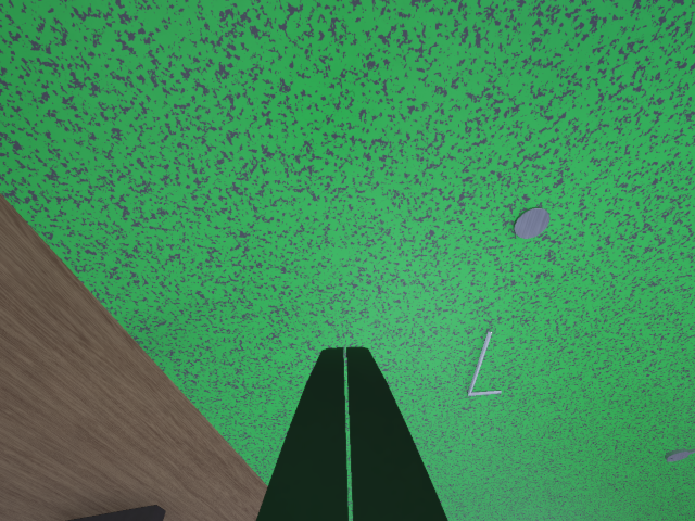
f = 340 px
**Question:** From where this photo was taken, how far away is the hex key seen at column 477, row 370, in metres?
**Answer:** About 0.275 m from the camera.

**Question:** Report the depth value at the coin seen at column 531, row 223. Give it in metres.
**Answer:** Depth: 0.196 m.

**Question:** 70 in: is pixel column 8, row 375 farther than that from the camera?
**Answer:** No.

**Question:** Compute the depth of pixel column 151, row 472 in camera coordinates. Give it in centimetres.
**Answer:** It's roughly 163.7 cm from the lens.

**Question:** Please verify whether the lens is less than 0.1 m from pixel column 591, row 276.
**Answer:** No.

